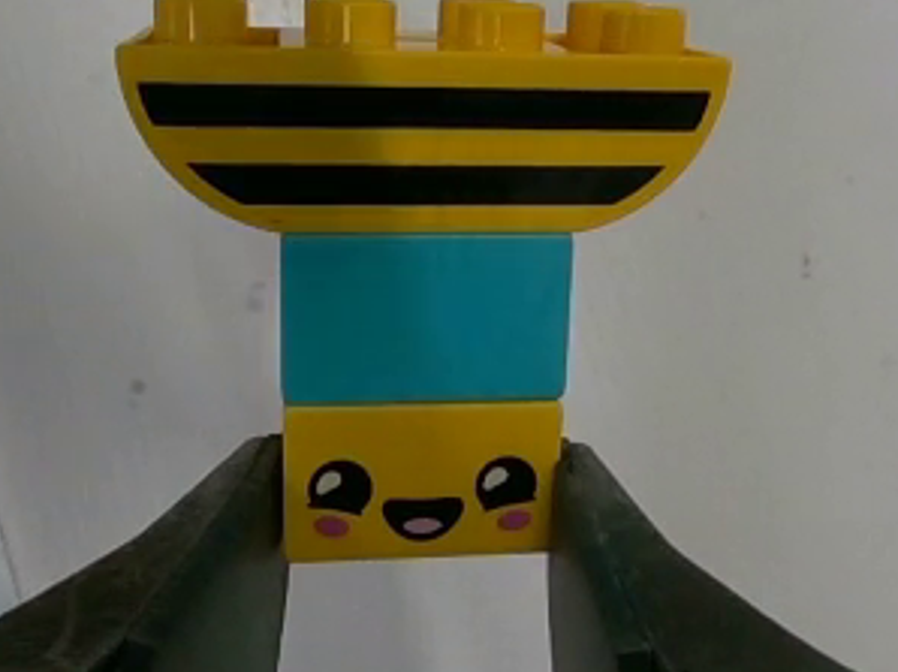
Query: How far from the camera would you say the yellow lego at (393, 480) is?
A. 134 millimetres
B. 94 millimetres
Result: A.
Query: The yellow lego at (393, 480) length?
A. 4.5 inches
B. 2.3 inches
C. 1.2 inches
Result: C.
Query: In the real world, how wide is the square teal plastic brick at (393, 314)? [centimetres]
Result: 1.8 centimetres
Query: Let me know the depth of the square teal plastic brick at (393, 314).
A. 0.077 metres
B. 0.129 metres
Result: B.
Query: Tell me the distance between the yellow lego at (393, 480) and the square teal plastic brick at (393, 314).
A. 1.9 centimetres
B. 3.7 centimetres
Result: A.
